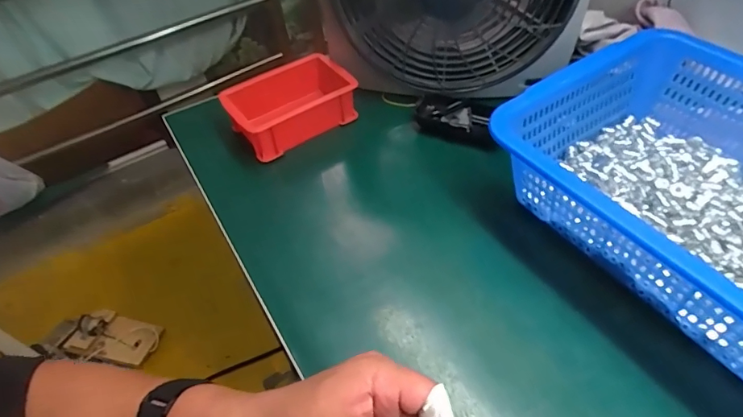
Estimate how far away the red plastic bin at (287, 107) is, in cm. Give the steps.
Endpoints: (236, 131), (351, 74)
Real size ≈ 16.2 cm
Size in the image = √((351 - 236)² + (131 - 74)²) = 128 px
Focal length ≈ 460 px
Depth = focal length × real size / size in the image = 460 × 16.2 / 128 = 58.2 cm
